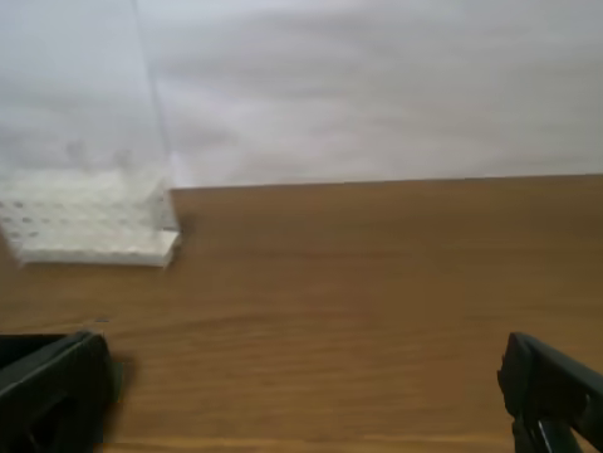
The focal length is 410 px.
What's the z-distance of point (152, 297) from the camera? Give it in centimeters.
41.0 cm
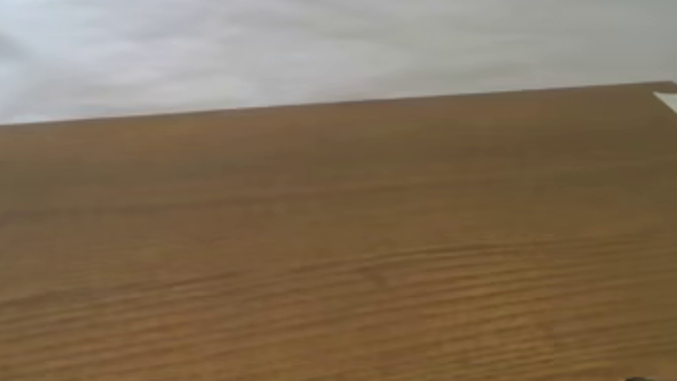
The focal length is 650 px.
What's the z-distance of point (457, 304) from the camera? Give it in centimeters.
39.2 cm
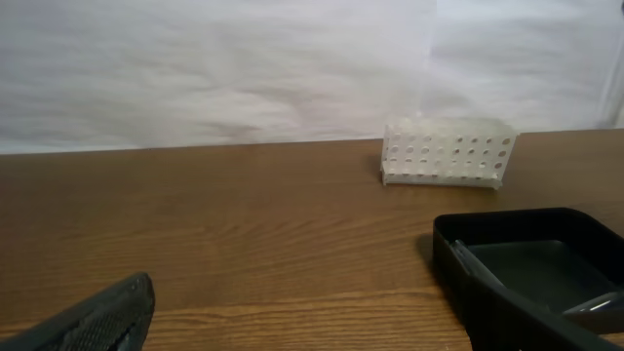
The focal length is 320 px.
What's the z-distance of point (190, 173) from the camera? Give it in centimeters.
52.9 cm
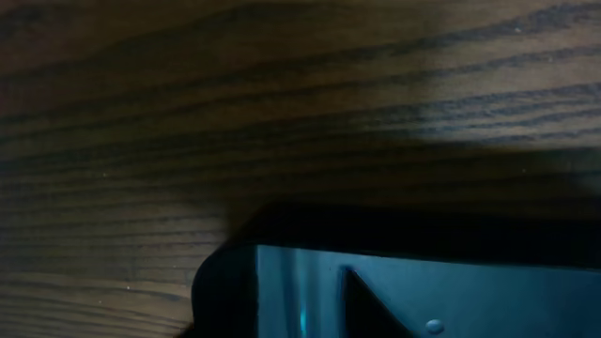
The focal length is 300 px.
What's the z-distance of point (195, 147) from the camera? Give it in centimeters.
12.4 cm
